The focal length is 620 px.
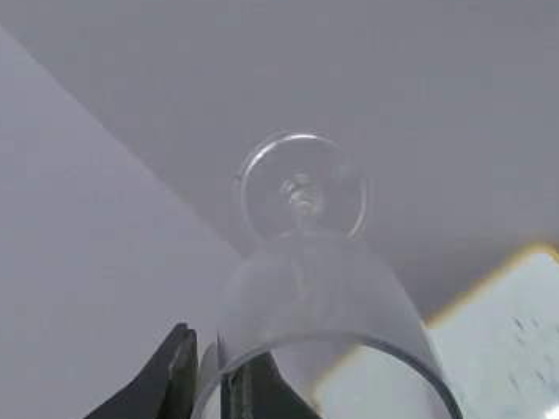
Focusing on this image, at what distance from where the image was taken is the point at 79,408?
1.378ft

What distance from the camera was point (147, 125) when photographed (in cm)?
57.9

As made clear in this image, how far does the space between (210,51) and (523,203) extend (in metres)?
0.318

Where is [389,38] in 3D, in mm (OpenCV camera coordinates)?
(86, -133, 502)

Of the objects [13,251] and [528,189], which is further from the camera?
[528,189]

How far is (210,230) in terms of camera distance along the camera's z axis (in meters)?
0.641

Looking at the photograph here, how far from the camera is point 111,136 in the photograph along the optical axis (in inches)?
22.97

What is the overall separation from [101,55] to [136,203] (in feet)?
0.434

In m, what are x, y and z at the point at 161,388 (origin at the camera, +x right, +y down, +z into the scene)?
(-0.019, 0.029, 0.099)

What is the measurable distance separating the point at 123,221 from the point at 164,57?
0.145 m

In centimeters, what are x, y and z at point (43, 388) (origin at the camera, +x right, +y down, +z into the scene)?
(-16.2, 12.2, 40.5)

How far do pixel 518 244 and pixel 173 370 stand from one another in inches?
22.57

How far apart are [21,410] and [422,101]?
392 mm

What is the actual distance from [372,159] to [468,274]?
7.01 inches

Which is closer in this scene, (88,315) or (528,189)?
(88,315)

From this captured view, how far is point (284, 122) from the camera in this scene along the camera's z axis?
1.847ft

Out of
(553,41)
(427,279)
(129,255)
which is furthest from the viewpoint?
(427,279)

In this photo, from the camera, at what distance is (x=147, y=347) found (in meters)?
0.499

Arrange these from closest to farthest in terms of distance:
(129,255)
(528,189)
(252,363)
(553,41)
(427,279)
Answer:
1. (252,363)
2. (553,41)
3. (129,255)
4. (528,189)
5. (427,279)

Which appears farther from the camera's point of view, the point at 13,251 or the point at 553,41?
the point at 553,41

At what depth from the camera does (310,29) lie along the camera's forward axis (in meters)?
0.505

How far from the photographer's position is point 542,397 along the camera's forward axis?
564mm

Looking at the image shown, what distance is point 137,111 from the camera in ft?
1.869
